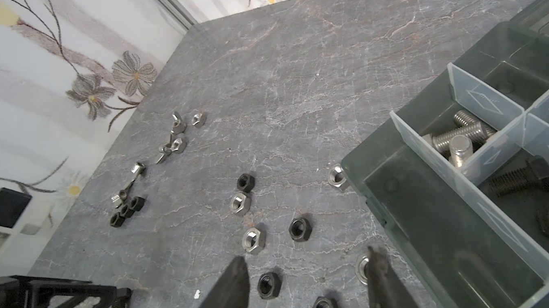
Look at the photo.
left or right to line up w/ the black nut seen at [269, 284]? Left for the black nut seen at [269, 284].
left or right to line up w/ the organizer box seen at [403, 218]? Right for the organizer box seen at [403, 218].
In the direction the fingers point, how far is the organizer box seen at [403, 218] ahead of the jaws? 12.2cm or so.
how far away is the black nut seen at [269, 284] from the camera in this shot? It's roughly 28.1cm from the lens.
